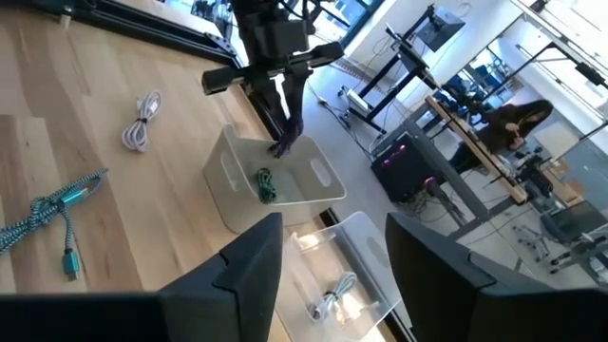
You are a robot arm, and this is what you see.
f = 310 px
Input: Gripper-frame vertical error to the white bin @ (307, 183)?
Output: down 160 mm
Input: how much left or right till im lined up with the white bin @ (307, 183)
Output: left 17 mm
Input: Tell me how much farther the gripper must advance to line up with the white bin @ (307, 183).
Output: 414 mm
